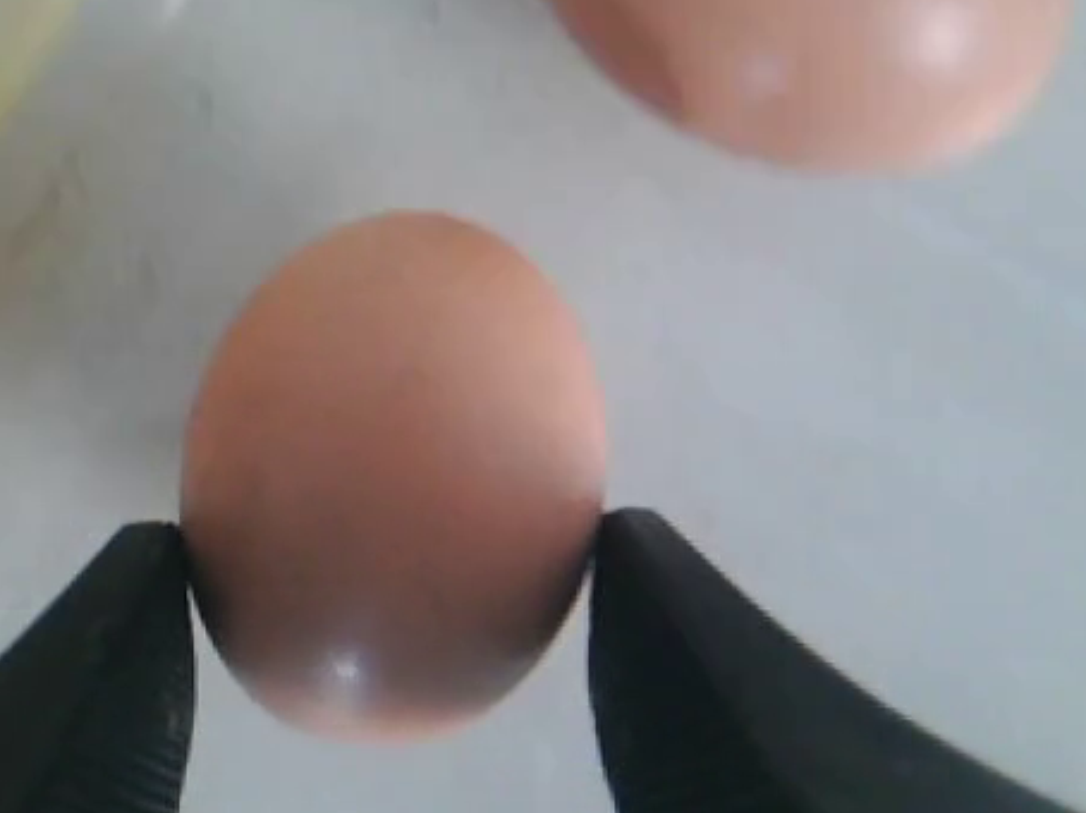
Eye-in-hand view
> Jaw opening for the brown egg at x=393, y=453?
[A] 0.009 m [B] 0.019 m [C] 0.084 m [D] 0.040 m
[D] 0.040 m
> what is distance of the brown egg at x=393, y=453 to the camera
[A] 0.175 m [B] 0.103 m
[B] 0.103 m
